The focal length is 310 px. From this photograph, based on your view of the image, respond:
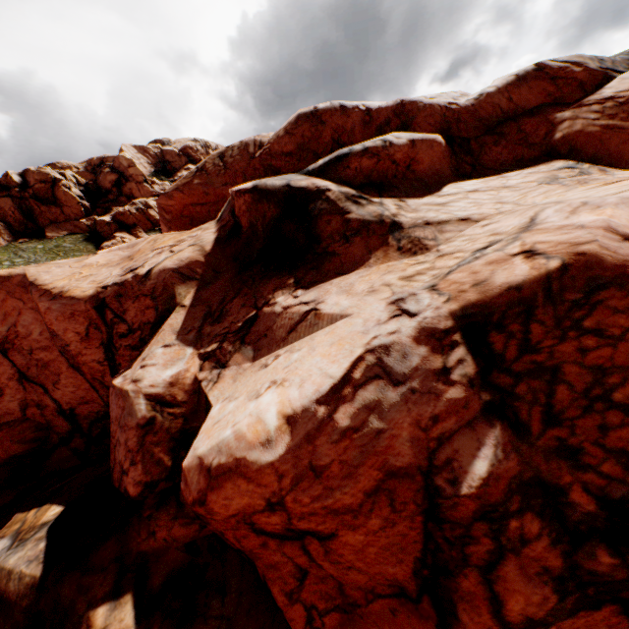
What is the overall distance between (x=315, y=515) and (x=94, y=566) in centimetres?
736

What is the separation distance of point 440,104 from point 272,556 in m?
21.6

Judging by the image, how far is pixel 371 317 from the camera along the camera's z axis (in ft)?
27.3

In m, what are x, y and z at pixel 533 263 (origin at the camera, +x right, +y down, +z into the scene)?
(4.62, -1.07, 6.64)

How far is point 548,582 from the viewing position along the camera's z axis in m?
5.07

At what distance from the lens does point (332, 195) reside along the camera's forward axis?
13594 millimetres

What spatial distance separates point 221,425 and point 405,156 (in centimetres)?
1429

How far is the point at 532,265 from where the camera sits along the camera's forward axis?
6.62 metres

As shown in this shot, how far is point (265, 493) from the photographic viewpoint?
6.02m

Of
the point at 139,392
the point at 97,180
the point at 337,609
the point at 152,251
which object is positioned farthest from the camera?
the point at 97,180

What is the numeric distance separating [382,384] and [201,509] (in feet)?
14.5

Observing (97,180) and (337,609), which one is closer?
(337,609)

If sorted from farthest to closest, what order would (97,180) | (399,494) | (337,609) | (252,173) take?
(97,180) → (252,173) → (337,609) → (399,494)

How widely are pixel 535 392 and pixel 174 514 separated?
31.5ft

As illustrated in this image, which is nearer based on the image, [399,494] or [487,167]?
[399,494]

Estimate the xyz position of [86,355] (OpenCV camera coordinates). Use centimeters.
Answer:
(-1095, 196, 1513)

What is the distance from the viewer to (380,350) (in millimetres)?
6914

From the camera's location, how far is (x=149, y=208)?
60.8 m

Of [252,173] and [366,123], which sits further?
[252,173]

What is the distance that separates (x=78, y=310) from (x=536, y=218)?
18.3 meters

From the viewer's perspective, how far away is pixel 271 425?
20.8 ft

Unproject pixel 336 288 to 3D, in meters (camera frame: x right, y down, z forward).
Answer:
(0.75, -0.88, 10.68)

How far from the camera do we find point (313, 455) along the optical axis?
580 centimetres
